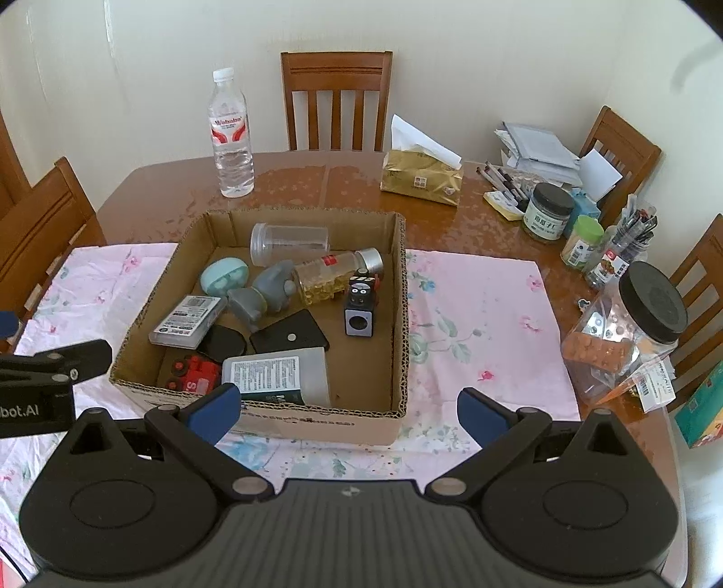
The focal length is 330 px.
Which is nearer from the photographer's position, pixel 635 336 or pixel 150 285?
pixel 635 336

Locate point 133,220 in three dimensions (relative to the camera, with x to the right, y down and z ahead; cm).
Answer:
(-38.7, -16.0, 49.6)

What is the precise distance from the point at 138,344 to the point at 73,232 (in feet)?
1.552

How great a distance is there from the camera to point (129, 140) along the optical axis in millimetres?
1133

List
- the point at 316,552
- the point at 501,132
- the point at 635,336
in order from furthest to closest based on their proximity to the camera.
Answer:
the point at 501,132 → the point at 635,336 → the point at 316,552

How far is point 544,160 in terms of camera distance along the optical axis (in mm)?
902

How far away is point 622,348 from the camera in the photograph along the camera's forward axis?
26.1 cm

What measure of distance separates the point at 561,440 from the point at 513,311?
337mm

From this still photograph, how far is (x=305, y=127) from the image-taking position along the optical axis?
1121mm

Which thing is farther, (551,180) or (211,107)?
(551,180)

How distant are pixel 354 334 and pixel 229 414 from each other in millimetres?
217

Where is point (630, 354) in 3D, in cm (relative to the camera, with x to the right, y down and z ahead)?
(28.0, 4.4, 24.8)

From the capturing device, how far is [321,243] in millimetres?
366

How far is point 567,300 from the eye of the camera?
39.8cm

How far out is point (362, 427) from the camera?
0.784 ft

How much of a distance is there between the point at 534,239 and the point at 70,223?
86.8 centimetres

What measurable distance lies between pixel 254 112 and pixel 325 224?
1.031m

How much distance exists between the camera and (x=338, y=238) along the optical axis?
40.9 cm

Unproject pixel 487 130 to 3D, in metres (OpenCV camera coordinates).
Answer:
(0.555, -0.727, 1.139)

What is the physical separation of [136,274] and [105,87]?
1.269 meters

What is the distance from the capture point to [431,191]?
504 mm

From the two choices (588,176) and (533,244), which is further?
(588,176)

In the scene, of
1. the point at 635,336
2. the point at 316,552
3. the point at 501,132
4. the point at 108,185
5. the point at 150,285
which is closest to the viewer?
the point at 316,552
